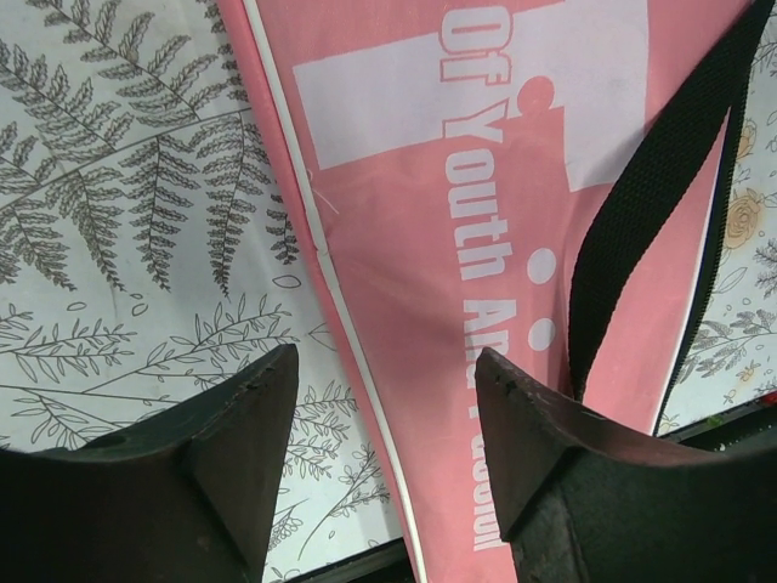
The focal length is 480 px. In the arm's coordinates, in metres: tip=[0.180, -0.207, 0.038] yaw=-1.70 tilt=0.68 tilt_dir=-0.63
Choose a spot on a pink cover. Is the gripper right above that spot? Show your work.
Pink cover: at (468, 130)
Spot straight below the gripper: (377, 350)
Error right in the image ≈ 0.025 m
Error up in the image ≈ 0.069 m
Image right, in the arm's axes = (cos(yaw), sin(yaw)) = (cos(-1.70), sin(-1.70)) = (-0.129, -0.992)
Image up, in the arm's axes = (-sin(yaw), cos(yaw)) = (0.992, -0.129)
Move = error right · image right + error up · image up = 0.025 · (-0.129, -0.992) + 0.069 · (0.992, -0.129) = (0.065, -0.034) m
New position = tip + move = (0.180, -0.207) + (0.065, -0.034) = (0.245, -0.241) m
Distance to move = √(0.065² + (-0.034)²) = 0.073 m
Lined up (within 0.02 m)? 0.073 ≥ 0.02, so no
